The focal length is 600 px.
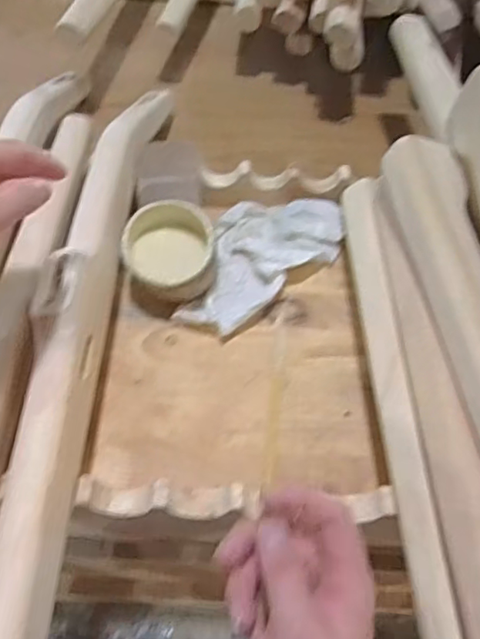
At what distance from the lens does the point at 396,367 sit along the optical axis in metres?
0.433

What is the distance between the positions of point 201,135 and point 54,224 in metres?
0.299

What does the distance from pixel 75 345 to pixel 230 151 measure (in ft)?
1.298

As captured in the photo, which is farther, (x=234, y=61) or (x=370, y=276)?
(x=234, y=61)

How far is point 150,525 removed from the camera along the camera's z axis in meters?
0.434

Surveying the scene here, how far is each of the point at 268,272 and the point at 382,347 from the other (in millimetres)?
143

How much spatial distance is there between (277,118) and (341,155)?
4.20 inches

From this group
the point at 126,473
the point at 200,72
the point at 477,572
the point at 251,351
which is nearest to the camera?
the point at 477,572

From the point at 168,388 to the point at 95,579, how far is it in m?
0.205

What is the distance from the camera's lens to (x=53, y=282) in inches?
17.41

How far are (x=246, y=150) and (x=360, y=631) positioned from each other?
0.569 meters

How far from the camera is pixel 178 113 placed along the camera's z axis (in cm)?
75.3

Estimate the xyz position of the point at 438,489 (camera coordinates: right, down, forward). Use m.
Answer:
(0.121, 0.104, 0.370)

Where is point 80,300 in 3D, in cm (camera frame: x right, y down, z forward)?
(-11.8, -1.4, 44.1)

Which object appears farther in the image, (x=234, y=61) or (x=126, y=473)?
(x=234, y=61)

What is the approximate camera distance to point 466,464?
1.183ft

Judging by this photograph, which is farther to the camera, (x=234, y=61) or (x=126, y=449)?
(x=234, y=61)

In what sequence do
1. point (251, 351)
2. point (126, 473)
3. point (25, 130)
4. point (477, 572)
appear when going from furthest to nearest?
1. point (25, 130)
2. point (251, 351)
3. point (126, 473)
4. point (477, 572)

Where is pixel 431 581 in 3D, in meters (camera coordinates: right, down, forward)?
(0.111, 0.152, 0.352)

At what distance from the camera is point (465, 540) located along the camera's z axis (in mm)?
342

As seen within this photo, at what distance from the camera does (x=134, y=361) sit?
1.672ft

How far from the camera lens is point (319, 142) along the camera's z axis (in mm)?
737

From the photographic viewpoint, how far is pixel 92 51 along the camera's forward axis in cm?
85.1
